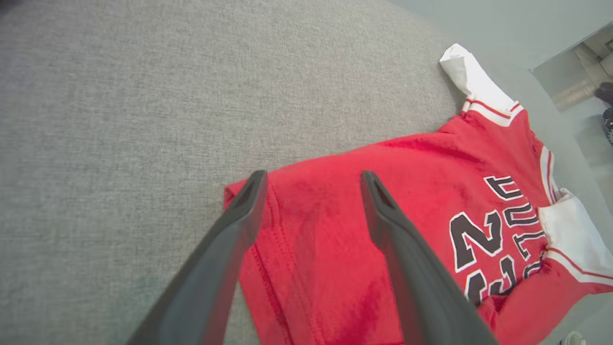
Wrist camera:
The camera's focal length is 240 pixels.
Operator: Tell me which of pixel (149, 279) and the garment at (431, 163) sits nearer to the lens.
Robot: Pretty sure it's pixel (149, 279).
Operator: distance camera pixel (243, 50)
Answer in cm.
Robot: Somewhere near 17.3 cm.
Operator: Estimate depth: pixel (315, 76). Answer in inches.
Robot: It's 7.6 in away.
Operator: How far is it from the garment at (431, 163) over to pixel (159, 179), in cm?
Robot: Approximately 19.9 cm.
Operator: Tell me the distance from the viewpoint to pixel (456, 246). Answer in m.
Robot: Around 0.182 m.
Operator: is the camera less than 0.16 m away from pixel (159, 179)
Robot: yep
